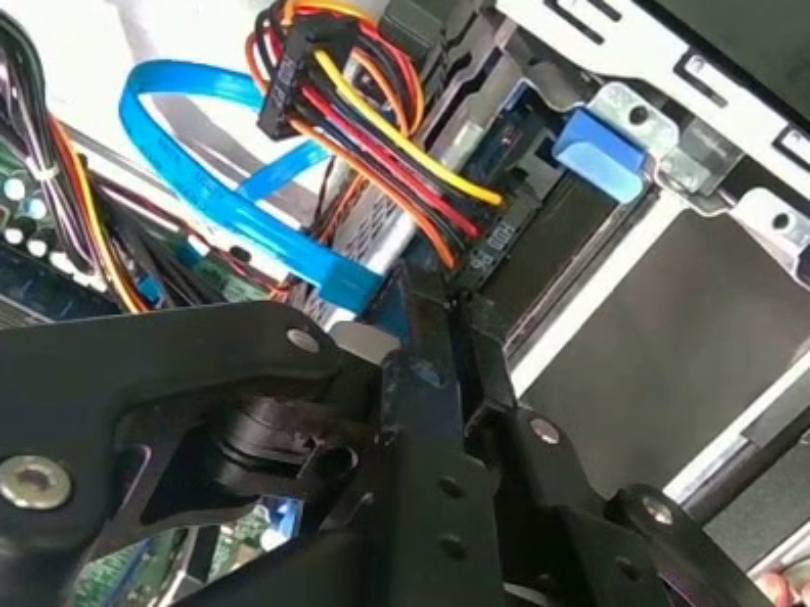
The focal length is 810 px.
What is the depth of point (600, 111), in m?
0.144
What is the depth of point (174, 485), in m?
0.110
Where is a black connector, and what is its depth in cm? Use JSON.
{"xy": [332, 35], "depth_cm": 15.2}
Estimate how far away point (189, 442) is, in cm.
10.9
